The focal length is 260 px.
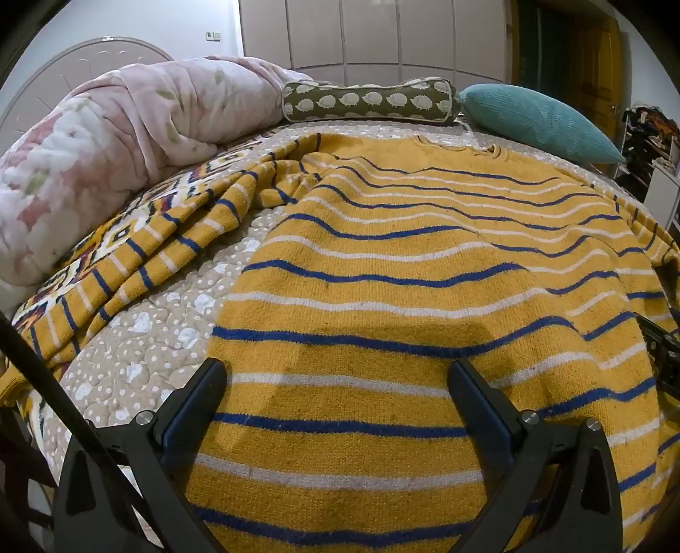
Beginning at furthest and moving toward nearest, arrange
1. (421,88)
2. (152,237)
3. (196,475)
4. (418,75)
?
(418,75), (421,88), (152,237), (196,475)

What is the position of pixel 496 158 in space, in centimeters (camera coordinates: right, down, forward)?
(22.1, -17.6, 28.3)

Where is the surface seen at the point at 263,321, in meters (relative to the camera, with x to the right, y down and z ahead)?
(-0.034, 0.017, 0.116)

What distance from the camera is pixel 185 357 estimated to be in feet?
0.37

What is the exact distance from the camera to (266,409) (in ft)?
0.28

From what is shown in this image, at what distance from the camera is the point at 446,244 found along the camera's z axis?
0.15 metres

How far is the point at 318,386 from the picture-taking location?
0.09 meters

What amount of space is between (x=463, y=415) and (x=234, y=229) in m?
0.20

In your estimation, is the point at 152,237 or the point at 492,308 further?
the point at 152,237

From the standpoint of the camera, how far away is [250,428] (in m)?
0.08

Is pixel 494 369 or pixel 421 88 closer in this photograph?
pixel 494 369

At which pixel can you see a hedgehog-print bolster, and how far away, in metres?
[369, 101], 0.455 metres

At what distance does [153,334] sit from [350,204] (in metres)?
0.16

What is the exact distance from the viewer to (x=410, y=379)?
9.5 cm

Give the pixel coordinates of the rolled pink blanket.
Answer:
(127, 141)

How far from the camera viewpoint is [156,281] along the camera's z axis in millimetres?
145

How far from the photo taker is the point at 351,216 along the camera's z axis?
18.3cm

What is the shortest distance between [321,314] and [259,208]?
0.14m

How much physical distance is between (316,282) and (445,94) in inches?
20.89

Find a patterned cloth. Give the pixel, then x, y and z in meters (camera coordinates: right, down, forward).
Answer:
[127, 221], at (-0.274, -0.083, 0.251)
